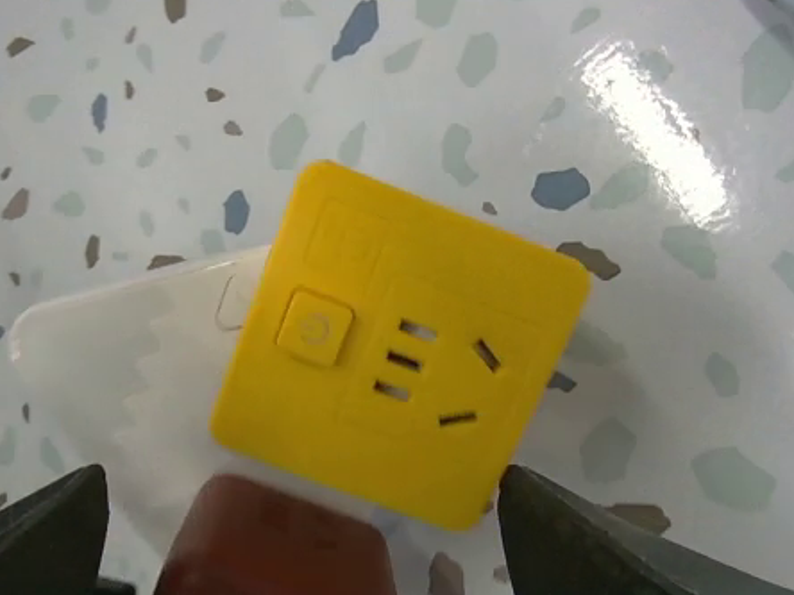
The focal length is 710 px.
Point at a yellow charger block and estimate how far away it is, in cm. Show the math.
Position in the image: (406, 333)
Edge pixels: (256, 295), (535, 406)
Size in pixels = √((535 - 256)² + (406 - 295)²) = 300 px
Real size ≈ 5.7 cm
Distance from the camera = focal length · real size / size in pixels = 710 · 5.7 / 300 = 13.5 cm
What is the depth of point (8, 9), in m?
0.320
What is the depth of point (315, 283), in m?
0.133
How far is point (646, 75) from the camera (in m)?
0.187
